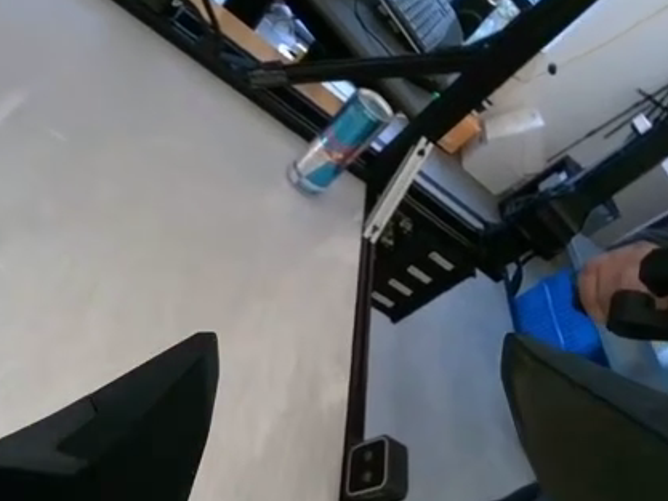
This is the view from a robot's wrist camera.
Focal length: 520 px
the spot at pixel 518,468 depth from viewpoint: 2.025 metres
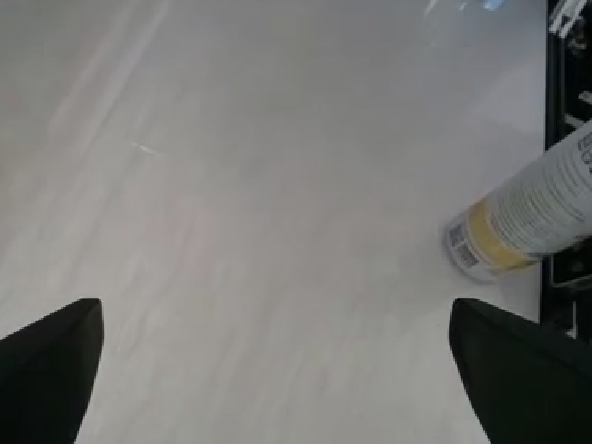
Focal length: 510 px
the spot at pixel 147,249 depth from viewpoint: 0.316 metres
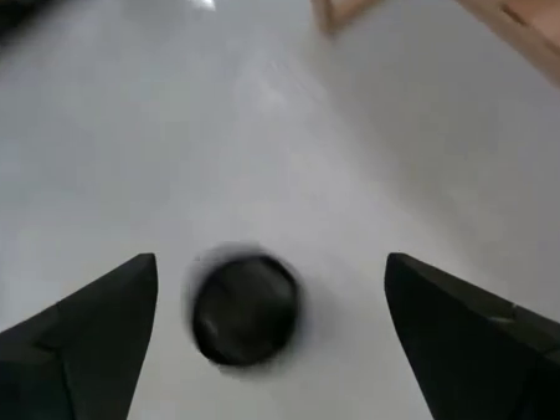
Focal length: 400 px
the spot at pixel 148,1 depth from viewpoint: 0.442 metres
